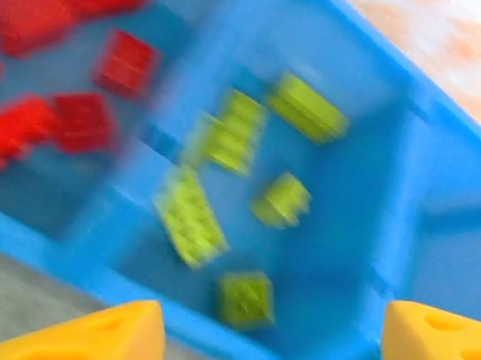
A curtain is lowered over the photo from its top edge. Which of the red square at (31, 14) or the red lego at (85, 129) gets covered first?
Answer: the red square
A curtain is raised over the photo from its bottom edge. Which of the red square or the red lego at (85, 129) gets covered first?
Answer: the red lego
